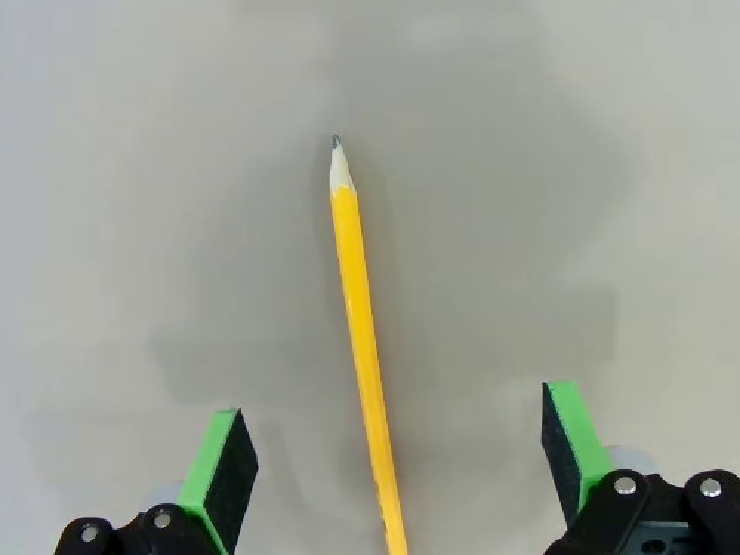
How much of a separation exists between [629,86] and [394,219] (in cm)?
8.2

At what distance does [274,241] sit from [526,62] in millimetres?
92

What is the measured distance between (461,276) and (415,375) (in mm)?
39

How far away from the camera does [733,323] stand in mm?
167

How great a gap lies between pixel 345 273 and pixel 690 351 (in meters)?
0.129

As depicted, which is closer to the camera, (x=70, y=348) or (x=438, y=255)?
(x=438, y=255)

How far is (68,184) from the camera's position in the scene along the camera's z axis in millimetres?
159

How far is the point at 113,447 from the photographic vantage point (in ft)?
0.659

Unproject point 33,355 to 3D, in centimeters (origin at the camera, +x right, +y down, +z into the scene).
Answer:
(-13.6, 3.2, 18.6)

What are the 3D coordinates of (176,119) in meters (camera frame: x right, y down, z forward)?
(-0.059, -0.047, 0.151)

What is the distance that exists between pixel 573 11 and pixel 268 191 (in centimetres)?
10.5

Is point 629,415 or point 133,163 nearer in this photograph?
point 133,163

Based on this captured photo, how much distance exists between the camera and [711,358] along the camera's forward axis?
0.173 meters

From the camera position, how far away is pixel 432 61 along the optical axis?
0.464 ft

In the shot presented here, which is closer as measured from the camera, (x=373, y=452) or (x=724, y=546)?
(x=724, y=546)

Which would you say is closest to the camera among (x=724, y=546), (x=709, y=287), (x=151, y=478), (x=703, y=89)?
(x=724, y=546)

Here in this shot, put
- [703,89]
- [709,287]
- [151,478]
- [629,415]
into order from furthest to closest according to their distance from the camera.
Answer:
[151,478] > [629,415] > [709,287] > [703,89]

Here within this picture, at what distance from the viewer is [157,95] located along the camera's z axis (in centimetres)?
14.8

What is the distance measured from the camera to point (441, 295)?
0.550ft

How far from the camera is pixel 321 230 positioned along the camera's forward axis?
161 millimetres

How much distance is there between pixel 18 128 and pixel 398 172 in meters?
0.131

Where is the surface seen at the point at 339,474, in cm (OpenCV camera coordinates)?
(-1.2, 7.6, 19.8)

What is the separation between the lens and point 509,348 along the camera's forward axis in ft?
0.570
